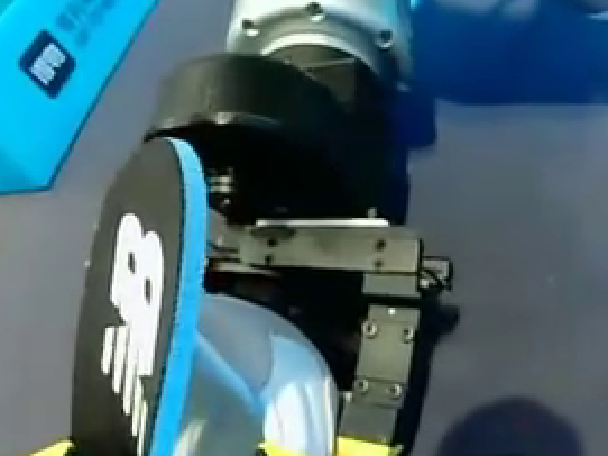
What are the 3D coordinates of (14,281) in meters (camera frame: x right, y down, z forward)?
(-0.243, 0.044, 0.346)

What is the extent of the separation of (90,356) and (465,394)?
16.2 centimetres

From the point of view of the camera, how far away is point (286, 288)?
19.9 cm

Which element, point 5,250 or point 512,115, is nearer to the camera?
point 512,115

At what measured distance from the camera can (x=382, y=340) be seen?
0.544 ft

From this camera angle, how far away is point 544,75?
27.9cm

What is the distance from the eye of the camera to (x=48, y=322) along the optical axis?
12.07 inches

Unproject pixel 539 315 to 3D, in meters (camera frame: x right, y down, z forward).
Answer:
(0.116, 0.038, 0.207)

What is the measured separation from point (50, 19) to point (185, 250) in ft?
1.39

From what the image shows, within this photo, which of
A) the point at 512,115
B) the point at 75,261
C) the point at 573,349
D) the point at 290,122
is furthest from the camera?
the point at 75,261

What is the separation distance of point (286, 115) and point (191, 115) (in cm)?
2.9

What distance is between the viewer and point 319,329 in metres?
0.20

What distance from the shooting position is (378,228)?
0.565 ft

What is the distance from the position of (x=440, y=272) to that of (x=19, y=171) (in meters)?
0.38

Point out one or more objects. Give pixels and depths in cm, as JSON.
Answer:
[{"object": "insole", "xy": [122, 347], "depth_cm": 10.9}]

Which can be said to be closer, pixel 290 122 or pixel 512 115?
pixel 290 122

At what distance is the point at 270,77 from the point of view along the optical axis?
0.476 ft

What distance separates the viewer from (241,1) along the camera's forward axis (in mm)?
218
